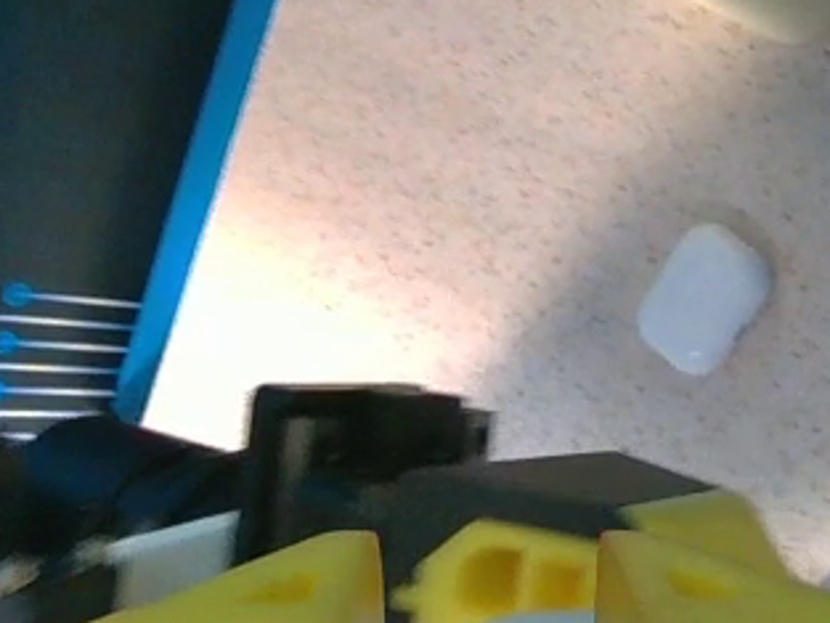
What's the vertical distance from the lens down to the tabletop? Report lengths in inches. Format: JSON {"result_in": 15.5}
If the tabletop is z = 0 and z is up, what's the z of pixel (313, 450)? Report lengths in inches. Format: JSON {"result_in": 10.8}
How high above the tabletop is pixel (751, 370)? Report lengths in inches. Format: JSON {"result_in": 0.0}
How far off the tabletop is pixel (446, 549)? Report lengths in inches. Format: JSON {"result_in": 10.8}
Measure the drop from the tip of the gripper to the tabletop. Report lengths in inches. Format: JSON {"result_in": 12.6}
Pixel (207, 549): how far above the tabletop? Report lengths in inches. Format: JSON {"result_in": 11.3}
